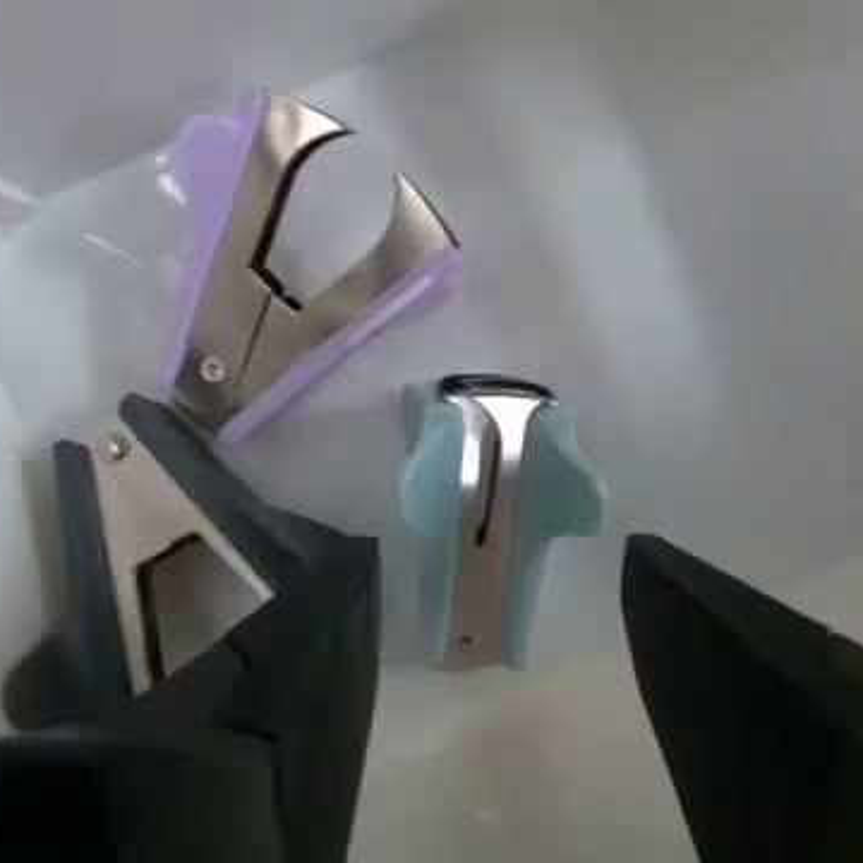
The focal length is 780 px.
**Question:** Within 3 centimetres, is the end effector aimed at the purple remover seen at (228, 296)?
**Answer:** no

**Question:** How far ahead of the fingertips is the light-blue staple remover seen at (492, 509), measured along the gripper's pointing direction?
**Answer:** 1.5 centimetres

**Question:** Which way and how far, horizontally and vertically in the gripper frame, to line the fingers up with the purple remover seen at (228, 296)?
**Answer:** left 4.5 centimetres and up 3.2 centimetres

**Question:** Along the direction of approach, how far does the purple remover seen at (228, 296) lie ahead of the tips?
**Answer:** 3.2 centimetres

